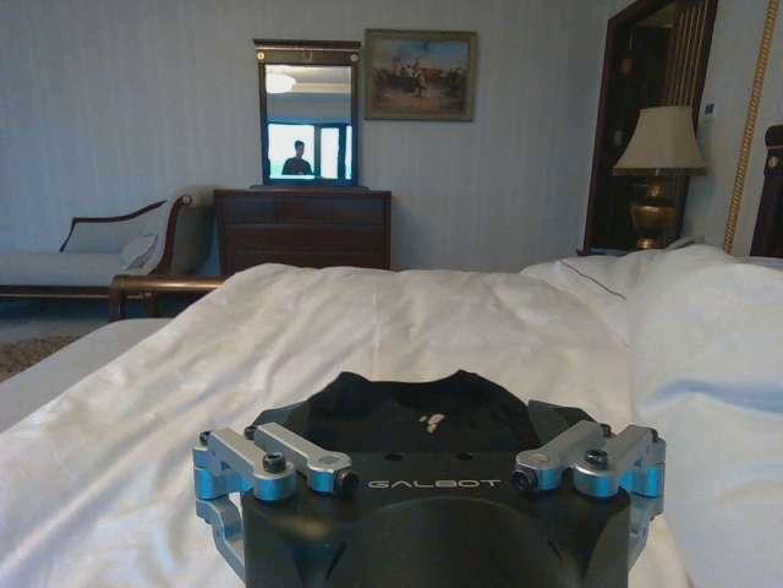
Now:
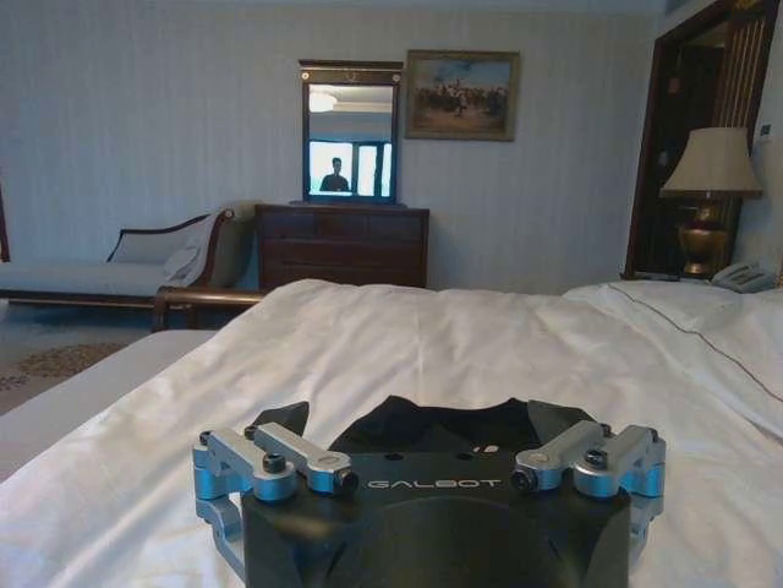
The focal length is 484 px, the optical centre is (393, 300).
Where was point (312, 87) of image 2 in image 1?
[268, 68]
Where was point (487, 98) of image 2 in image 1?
[446, 78]
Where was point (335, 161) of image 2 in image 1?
[298, 144]
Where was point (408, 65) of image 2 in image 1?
[365, 45]
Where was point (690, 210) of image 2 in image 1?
[642, 187]
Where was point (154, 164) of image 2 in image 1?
[105, 149]
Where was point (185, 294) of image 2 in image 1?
[142, 282]
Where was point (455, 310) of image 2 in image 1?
[414, 290]
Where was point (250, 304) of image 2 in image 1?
[209, 290]
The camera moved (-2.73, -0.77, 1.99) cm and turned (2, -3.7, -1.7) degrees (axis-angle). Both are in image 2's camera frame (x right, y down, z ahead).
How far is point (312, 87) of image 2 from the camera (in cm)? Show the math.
Match in image 1: (268, 68)
Lens distortion: small
Without the rotation = (268, 68) rotated by (-2, 3.7, 1.7) degrees = (309, 88)
Parallax in x = 309 - 312 = -3 px, too small to triangulate
Estimated depth ≈ 341.4 cm
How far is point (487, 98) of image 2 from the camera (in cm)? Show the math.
Match in image 1: (446, 78)
Lens distortion: small
Without the rotation = (446, 78) rotated by (-2, 3.7, 1.7) degrees = (483, 98)
Parallax in x = 483 - 487 = -4 px, too small to triangulate
Estimated depth ≈ 343.7 cm
